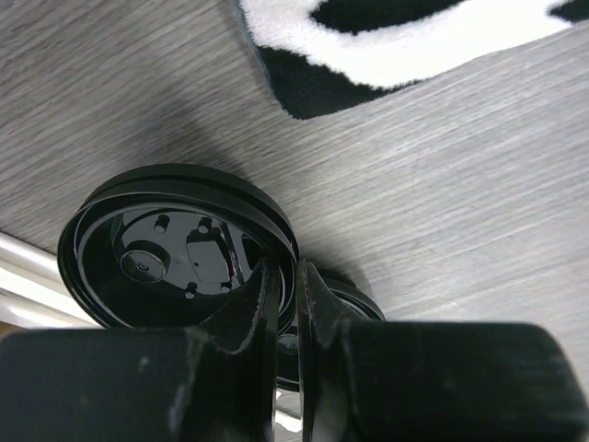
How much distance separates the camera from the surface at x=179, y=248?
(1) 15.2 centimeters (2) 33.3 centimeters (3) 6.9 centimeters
1
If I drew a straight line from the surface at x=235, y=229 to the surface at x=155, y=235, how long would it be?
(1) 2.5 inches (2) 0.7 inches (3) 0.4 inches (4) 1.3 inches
4
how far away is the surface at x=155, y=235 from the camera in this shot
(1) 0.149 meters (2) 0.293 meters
1
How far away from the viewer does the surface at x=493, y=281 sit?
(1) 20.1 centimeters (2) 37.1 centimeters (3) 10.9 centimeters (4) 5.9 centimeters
1
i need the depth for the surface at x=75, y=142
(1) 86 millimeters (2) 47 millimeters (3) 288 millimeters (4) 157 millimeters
4
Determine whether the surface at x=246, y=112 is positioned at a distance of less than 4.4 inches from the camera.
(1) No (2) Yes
1
